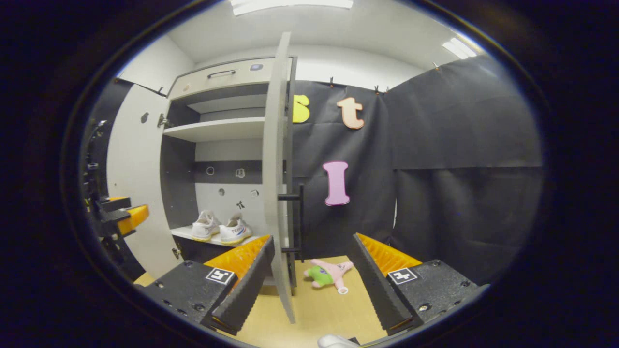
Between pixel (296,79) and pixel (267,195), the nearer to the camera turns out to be pixel (267,195).
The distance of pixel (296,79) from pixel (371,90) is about 62.1 cm.
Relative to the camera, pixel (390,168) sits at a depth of 104.0 cm.
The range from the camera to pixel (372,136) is 103.6 cm.
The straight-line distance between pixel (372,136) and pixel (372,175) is 32.9 cm.
